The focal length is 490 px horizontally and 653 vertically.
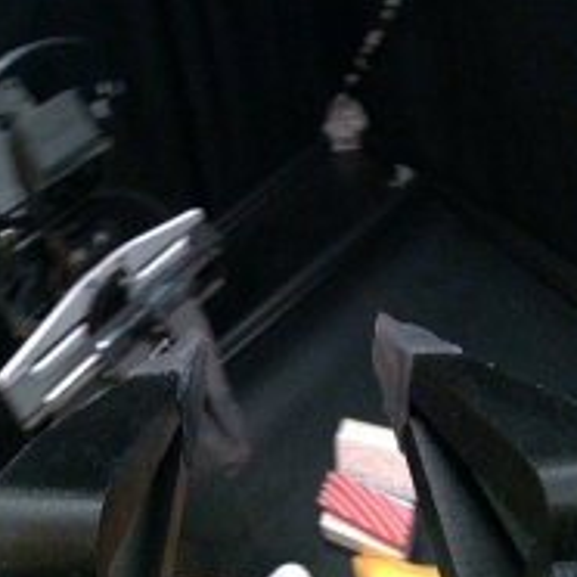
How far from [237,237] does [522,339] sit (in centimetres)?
39.3

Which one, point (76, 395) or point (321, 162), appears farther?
point (321, 162)

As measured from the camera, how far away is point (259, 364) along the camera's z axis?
575 millimetres

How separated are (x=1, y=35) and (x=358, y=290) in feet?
1.589

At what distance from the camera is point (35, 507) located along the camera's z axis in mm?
70

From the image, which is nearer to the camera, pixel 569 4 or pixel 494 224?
pixel 569 4

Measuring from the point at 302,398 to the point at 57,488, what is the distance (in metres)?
0.464

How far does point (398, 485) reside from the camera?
1.396ft

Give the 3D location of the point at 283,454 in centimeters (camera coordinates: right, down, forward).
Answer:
(-0.5, 12.6, 49.5)

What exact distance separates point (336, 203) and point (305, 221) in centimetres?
5.0

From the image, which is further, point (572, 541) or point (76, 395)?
point (76, 395)

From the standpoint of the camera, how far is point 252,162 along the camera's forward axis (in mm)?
733

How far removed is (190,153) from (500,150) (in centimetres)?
40.7

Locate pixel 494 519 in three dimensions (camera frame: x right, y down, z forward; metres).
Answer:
(0.046, 0.039, 0.110)

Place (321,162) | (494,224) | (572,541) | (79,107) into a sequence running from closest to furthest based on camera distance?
1. (572,541)
2. (79,107)
3. (494,224)
4. (321,162)

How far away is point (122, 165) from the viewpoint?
2.169 feet

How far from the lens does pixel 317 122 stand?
766 millimetres

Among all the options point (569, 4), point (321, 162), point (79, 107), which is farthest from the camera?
point (321, 162)

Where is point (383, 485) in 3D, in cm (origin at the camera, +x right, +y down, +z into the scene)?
(8.3, 13.0, 43.2)

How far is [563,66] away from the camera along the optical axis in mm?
450

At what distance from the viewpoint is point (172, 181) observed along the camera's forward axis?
0.702 m

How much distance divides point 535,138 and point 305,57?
34.3cm

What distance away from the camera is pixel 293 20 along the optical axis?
689 mm
